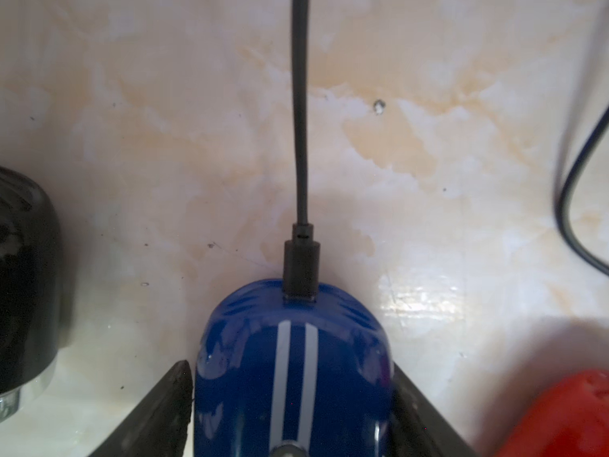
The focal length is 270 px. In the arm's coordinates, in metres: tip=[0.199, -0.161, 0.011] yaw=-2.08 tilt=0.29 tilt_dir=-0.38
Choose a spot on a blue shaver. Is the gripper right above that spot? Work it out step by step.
Blue shaver: pixel (244, 396)
Where the gripper would land: (278, 379)
Offset right in the picture ≈ -0.008 m
Offset up in the picture ≈ 0.016 m (as if seen from straight overhead; perspective puts the point's pixel below the landing spot)
Picture right, in the arm's axes = (cos(yaw), sin(yaw)) = (cos(-2.08), sin(-2.08)) = (-0.487, -0.873)
Picture up, in the arm's axes = (-sin(yaw), cos(yaw)) = (0.873, -0.487)
Move = offset right × picture right + offset up × picture up = -0.008 × (-0.487, -0.873) + 0.016 × (0.873, -0.487) = (0.018, -0.001) m
Goal = tip + move = (0.199, -0.161) + (0.018, -0.001) = (0.217, -0.162) m
Distance to move = √(0.018² + (-0.001)²) = 0.018 m
Lined up (within 0.02 m)? 0.018 < 0.02, so yes
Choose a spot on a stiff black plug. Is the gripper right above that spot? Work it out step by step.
Stiff black plug: pixel (301, 266)
Where the gripper would land: (278, 379)
Offset right in the picture ≈ 0.007 m
Offset up in the picture ≈ 0.044 m
Picture right, in the arm's axes = (cos(yaw), sin(yaw)) = (cos(-2.08), sin(-2.08)) = (-0.487, -0.873)
Picture up, in the arm's axes = (-sin(yaw), cos(yaw)) = (0.873, -0.487)
Move = offset right × picture right + offset up × picture up = 0.007 × (-0.487, -0.873) + 0.044 × (0.873, -0.487) = (0.035, -0.028) m
Goal = tip + move = (0.199, -0.161) + (0.035, -0.028) = (0.234, -0.189) m
Distance to move = √(0.035² + (-0.028)²) = 0.045 m
Lined up (within 0.02 m)? 0.045 ≥ 0.02, so no
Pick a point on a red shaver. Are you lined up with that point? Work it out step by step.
Red shaver: pixel (583, 425)
Where the gripper would land: (278, 379)
Offset right in the picture ≈ 0.087 m
Offset up in the picture ≈ 0.000 m
Picture right, in the arm's axes = (cos(yaw), sin(yaw)) = (cos(-2.08), sin(-2.08)) = (-0.487, -0.873)
Picture up, in the arm's axes = (-sin(yaw), cos(yaw)) = (0.873, -0.487)
Move = offset right × picture right + offset up × picture up = 0.087 × (-0.487, -0.873) + 0.000 × (0.873, -0.487) = (-0.042, -0.076) m
Goal = tip + move = (0.199, -0.161) + (-0.042, -0.076) = (0.157, -0.237) m
Distance to move = √((-0.042)² + (-0.076)²) = 0.087 m
Lined up (within 0.02 m)? 0.087 ≥ 0.02, so no
